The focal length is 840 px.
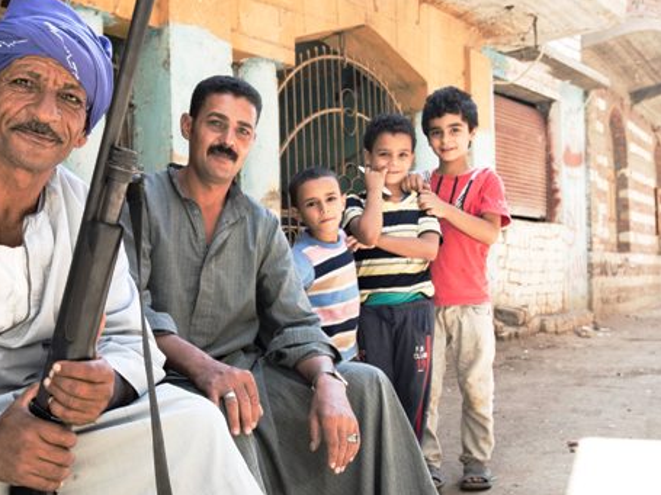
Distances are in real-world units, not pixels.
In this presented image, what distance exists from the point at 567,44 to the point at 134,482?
10632 mm

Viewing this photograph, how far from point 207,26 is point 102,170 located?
13.1 ft

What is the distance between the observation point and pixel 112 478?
5.30 ft

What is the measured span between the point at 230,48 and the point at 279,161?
94 cm

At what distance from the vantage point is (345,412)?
6.98ft

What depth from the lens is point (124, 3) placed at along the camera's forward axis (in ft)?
15.0

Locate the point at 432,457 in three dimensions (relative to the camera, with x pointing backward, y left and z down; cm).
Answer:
(-379, -43, 93)

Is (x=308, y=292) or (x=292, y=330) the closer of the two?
(x=292, y=330)

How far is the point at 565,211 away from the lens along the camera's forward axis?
37.6 feet

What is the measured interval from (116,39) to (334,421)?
12.2 ft

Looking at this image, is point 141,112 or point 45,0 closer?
point 45,0

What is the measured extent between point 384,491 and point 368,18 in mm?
5161

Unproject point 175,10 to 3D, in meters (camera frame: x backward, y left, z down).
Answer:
(-4.91, 0.91, -1.38)

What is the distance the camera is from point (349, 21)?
21.8 ft

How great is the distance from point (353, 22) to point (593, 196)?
6582mm

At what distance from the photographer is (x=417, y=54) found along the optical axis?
757 centimetres

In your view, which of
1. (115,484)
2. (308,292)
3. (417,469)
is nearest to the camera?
(115,484)

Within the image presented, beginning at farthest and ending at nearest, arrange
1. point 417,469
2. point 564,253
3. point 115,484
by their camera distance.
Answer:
point 564,253 → point 417,469 → point 115,484

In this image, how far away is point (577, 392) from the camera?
642 centimetres

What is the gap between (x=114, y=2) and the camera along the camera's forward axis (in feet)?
14.9

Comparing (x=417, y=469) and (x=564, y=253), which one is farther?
(x=564, y=253)

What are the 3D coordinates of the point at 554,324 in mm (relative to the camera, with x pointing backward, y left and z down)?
(-10254, -2505, 904)

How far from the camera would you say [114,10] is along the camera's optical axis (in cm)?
454
